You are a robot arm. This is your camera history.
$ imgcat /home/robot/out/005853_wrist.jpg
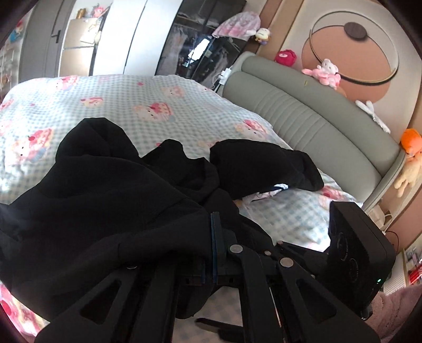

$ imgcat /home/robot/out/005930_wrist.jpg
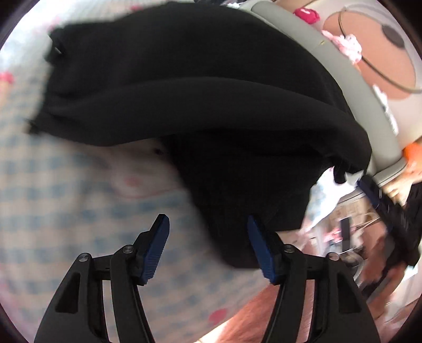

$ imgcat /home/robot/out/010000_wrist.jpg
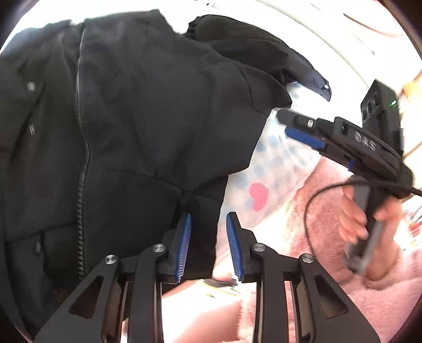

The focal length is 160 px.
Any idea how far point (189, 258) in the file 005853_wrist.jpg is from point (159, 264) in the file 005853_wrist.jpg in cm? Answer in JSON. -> {"result_cm": 1.6}
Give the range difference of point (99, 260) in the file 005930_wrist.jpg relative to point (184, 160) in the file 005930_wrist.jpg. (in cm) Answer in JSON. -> {"result_cm": -11.2}
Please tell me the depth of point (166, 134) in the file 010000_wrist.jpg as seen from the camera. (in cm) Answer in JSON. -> {"result_cm": 13.8}
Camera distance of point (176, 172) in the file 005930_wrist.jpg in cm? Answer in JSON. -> {"result_cm": 18.7}
